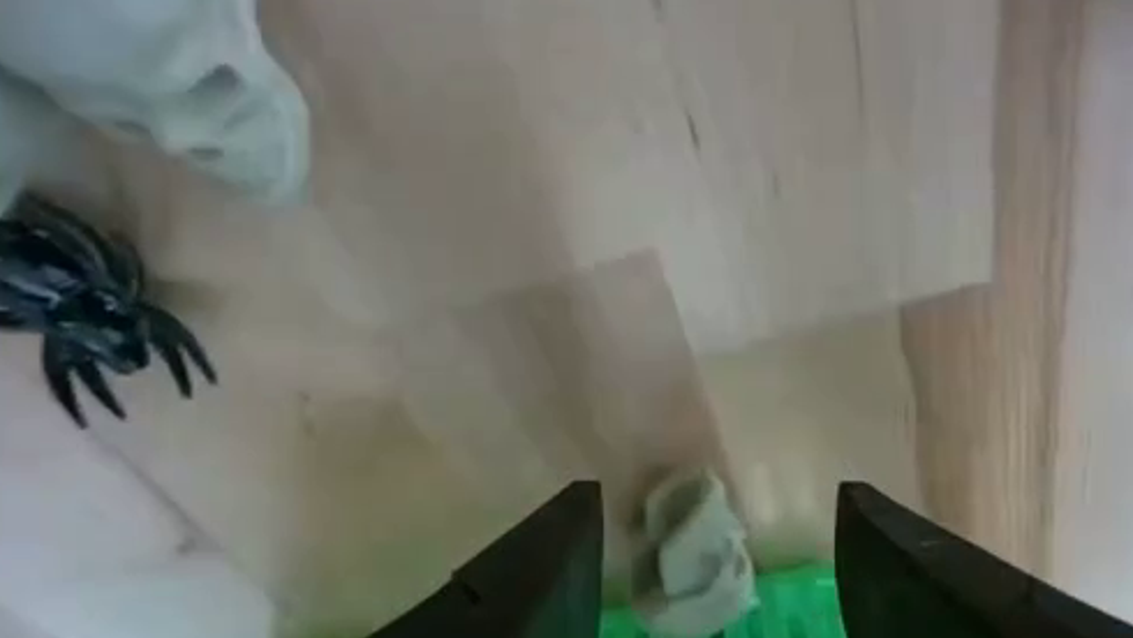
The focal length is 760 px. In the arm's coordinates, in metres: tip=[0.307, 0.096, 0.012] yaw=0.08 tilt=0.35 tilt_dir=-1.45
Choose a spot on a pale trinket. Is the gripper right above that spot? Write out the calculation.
Pale trinket: pixel (692, 549)
Going straight down, the gripper lands at: (729, 446)
Error right in the image ≈ -0.006 m
Error up in the image ≈ -0.019 m
Image right, in the arm's axes = (cos(yaw), sin(yaw)) = (cos(0.08), sin(0.08)) = (0.997, 0.080)
Image up, in the arm's axes = (-sin(yaw), cos(yaw)) = (-0.080, 0.997)
Move = error right * image right + error up * image up = -0.006 * (0.997, 0.080) + (-0.019) * (-0.080, 0.997) = (-0.004, -0.019) m
New position = tip + move = (0.307, 0.096) + (-0.004, -0.019) = (0.303, 0.077) m
Distance to move = sqrt((-0.004)^2 + (-0.019)^2) = 0.019 m
Lined up (within 0.02 m)? 0.019 < 0.02, so yes
